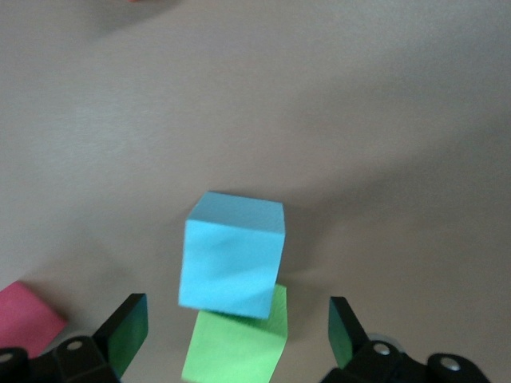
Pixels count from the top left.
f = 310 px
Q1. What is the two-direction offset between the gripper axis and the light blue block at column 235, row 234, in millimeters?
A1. 3 millimeters left and 37 millimeters up

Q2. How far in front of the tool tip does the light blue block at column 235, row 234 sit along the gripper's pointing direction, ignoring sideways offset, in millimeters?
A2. Around 21 millimeters

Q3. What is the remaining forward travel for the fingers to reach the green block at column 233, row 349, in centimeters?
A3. Around 3.4 centimeters

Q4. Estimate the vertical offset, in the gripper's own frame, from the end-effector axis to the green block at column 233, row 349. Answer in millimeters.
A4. 42 millimeters down

